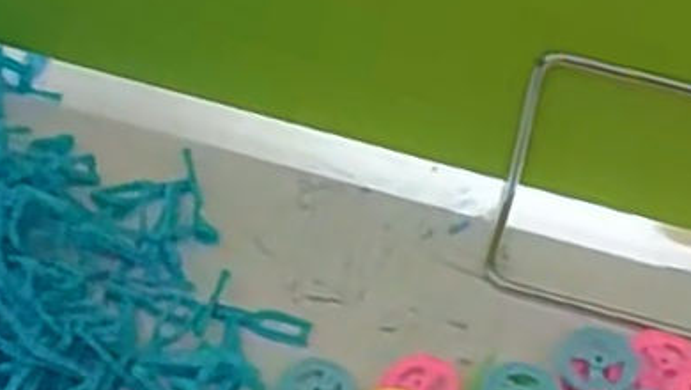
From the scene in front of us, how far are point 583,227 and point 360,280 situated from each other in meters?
0.098

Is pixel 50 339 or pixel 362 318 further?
pixel 362 318

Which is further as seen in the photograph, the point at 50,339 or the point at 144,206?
the point at 144,206

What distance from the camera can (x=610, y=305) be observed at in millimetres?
465

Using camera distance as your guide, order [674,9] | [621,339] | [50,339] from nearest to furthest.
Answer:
[50,339] < [621,339] < [674,9]

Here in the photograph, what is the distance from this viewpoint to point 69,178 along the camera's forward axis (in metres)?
0.477

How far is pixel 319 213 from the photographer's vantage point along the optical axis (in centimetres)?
49.1

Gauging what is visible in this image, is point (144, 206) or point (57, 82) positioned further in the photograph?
point (57, 82)

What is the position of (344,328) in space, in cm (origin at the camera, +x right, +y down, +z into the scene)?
(0.0, 5.2, 45.3)

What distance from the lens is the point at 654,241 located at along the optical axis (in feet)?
1.602

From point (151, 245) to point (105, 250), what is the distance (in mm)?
19

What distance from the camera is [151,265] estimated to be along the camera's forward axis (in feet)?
1.506

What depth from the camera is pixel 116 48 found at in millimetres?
522

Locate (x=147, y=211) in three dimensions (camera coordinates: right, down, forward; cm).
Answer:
(-8.0, 0.7, 47.1)

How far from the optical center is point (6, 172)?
17.99 inches

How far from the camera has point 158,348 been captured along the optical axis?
435 millimetres

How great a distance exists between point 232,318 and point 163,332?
0.028 m

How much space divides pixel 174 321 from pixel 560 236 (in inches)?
6.45

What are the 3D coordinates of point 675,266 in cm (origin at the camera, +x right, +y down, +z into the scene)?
(13.5, 2.9, 48.1)

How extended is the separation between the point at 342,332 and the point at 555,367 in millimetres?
82

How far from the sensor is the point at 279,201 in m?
0.492

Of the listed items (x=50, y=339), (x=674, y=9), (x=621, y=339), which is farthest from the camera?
(x=674, y=9)

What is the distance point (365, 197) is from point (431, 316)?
0.210 feet
